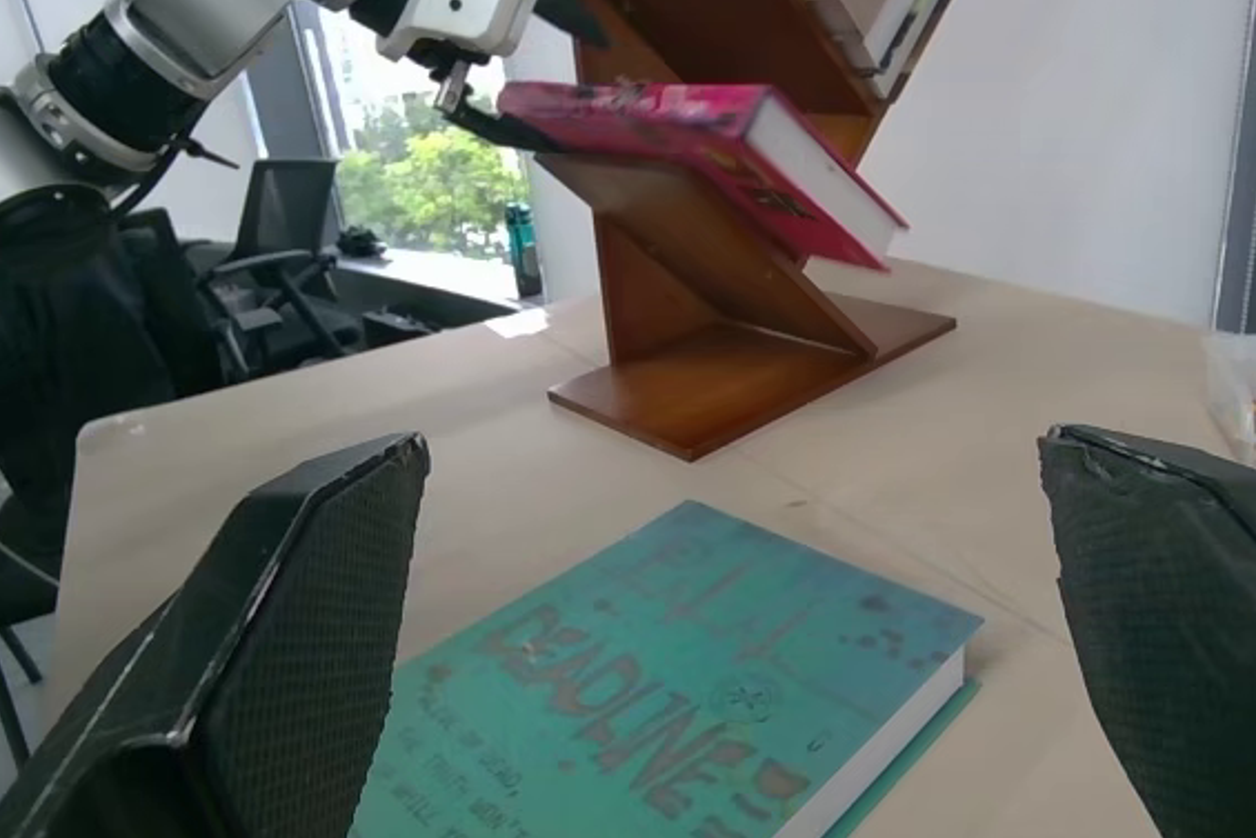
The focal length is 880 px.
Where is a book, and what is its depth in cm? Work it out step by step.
Pixel: (699, 165)
Endpoints: (590, 85), (906, 228)
Size in the image = sqrt((906 - 590)**2 + (228 - 85)**2) = 347 px
Physical size ~ 20.1 cm
Depth = focal length * physical size / size in the image = 880 * 20.1 / 347 = 51.0 cm
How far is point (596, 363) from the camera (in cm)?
70.2
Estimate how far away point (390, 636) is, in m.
0.088
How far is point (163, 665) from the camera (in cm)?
6.1
